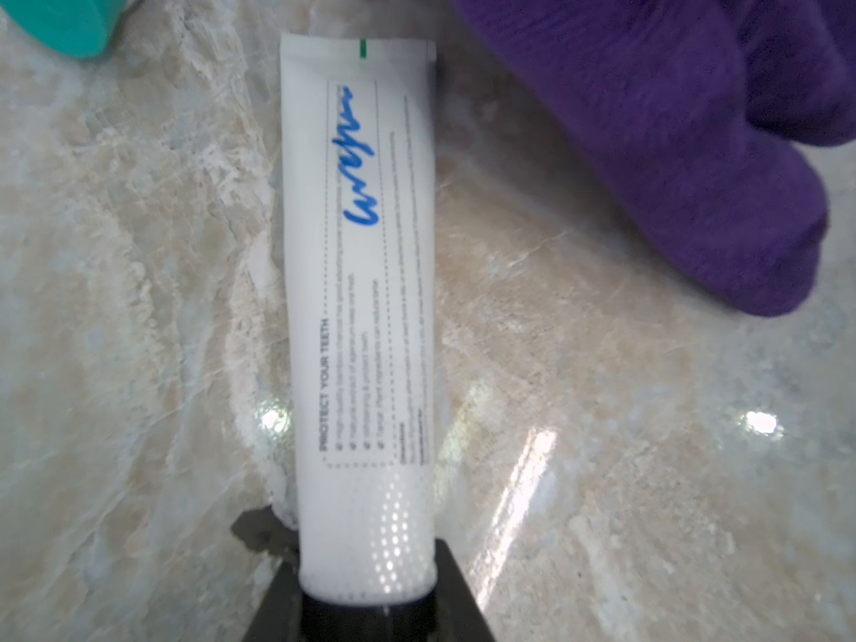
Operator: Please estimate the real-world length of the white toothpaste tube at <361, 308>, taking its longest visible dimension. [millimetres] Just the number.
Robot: 139
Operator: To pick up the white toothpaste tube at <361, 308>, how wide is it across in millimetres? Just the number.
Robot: 36
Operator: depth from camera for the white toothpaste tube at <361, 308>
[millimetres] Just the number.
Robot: 98
